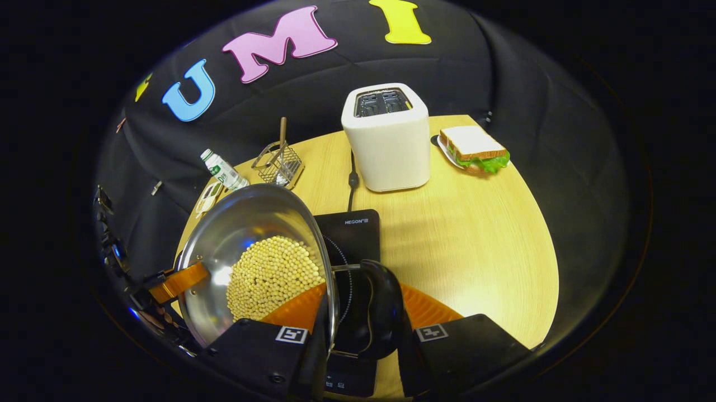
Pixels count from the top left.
Depth reading at point (326, 119)?
(A) 32.4 cm
(B) 60.2 cm
(C) 17.5 cm
(B)
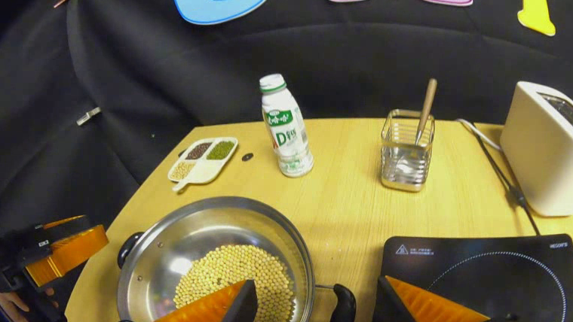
Depth reading at point (175, 107)?
(A) 77.7 cm
(B) 49.6 cm
(C) 20.3 cm
(D) 31.7 cm
(A)
